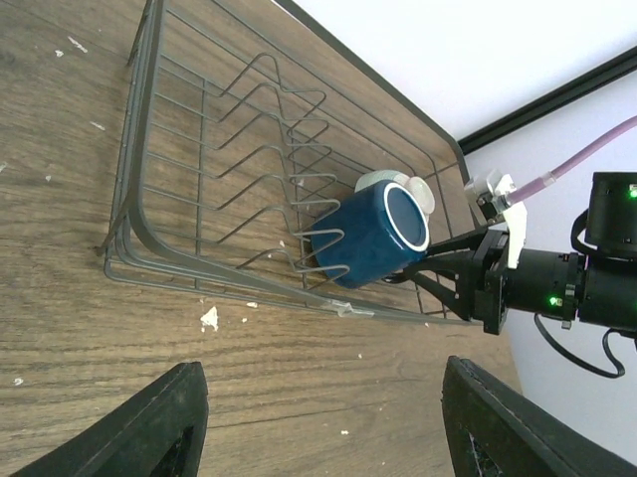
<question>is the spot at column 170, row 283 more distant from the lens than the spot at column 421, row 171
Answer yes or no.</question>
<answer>No.</answer>
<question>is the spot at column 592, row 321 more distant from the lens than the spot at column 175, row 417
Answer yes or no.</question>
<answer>Yes.</answer>
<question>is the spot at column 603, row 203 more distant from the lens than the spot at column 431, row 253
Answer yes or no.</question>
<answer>No.</answer>
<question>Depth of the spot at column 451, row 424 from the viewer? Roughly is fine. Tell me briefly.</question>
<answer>Maybe 9 cm.</answer>
